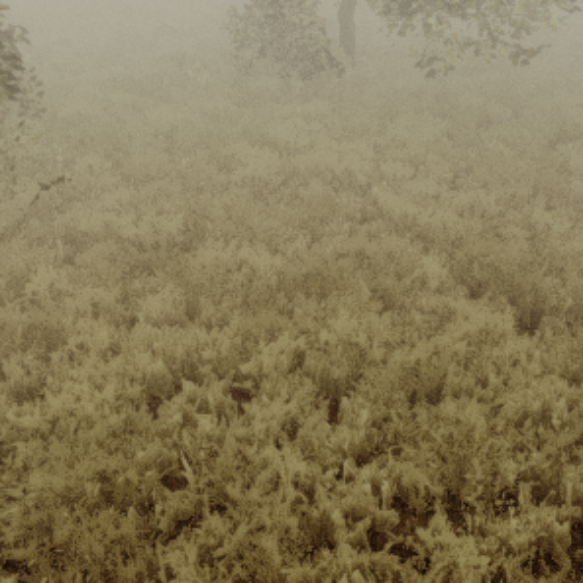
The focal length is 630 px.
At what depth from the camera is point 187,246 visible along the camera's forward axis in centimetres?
751

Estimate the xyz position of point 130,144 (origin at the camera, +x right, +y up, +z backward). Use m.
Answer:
(-2.31, 2.20, -9.53)

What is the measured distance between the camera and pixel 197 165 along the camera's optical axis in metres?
8.43

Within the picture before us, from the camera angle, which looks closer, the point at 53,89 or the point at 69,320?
the point at 69,320

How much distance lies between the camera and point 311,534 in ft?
13.9

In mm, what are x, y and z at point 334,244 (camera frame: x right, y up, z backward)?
(539, 565, -7311)

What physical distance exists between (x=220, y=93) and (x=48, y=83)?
354 centimetres

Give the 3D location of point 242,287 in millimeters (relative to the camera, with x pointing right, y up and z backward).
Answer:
(-468, 57, -6624)

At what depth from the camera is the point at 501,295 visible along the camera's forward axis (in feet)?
20.4

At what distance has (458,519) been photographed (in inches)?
173

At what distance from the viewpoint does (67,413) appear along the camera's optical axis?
15.4 ft

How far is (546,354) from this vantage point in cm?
521

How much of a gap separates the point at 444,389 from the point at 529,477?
3.27ft

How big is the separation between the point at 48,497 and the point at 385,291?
361cm

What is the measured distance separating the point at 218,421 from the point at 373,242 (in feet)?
9.29

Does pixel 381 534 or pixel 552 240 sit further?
pixel 552 240

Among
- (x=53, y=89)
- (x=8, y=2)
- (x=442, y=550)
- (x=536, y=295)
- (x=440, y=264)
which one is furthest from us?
(x=8, y=2)

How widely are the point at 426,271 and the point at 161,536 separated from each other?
359 cm

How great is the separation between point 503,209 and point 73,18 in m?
17.2

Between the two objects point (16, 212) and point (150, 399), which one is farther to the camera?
point (16, 212)

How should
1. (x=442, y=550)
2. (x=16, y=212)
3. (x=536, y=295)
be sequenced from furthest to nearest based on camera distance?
(x=16, y=212)
(x=536, y=295)
(x=442, y=550)

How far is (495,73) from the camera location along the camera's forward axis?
48.7 feet

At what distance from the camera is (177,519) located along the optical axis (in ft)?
14.7
